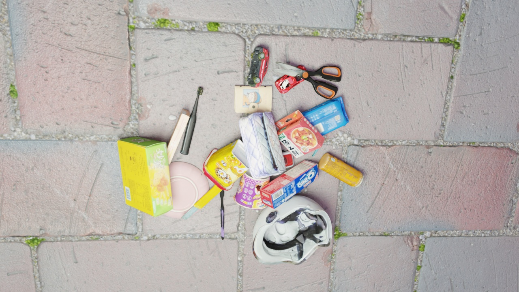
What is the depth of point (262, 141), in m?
1.06
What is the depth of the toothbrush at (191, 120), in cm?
113.3
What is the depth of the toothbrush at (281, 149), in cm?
118.6
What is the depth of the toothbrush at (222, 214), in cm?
123.3
